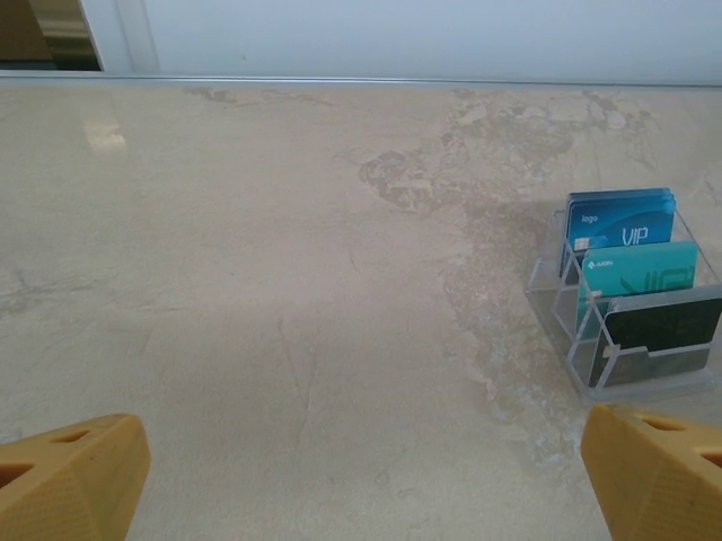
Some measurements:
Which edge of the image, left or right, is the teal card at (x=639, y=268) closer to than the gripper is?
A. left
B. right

B

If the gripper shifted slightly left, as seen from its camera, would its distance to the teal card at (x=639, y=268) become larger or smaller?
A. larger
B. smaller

A

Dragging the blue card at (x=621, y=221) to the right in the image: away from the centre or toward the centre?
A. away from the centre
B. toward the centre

A

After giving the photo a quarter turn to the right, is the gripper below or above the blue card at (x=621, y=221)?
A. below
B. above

B

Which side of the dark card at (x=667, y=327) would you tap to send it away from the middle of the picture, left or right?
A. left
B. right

A

